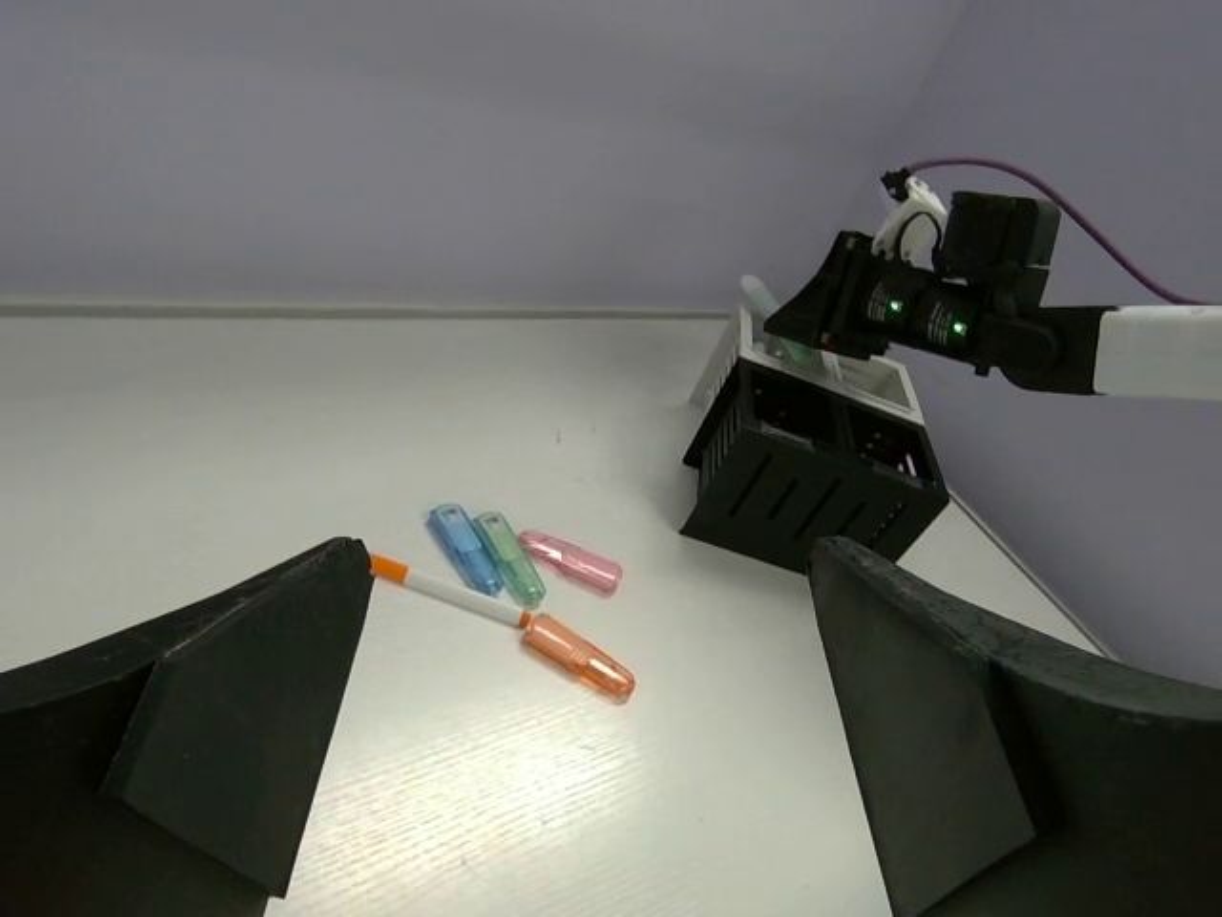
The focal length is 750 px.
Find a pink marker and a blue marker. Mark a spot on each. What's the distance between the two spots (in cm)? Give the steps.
Pink marker: at (569, 562), depth ≈ 58.0 cm
Blue marker: at (455, 547), depth ≈ 55.2 cm
Gap in the image plane ≈ 8.4 cm
Depth gap = 58.0 - 55.2 = 2.8 cm
Straight-line distance = √(gap in the image plane² + depth gap²) = √(8.4² + 2.8²) = 8.9 cm
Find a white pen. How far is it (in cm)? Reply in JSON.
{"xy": [449, 595], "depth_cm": 52.4}
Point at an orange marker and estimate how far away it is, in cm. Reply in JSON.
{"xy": [577, 656], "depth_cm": 51.8}
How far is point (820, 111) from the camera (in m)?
0.879
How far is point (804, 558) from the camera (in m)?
0.667
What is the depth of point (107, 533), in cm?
47.0
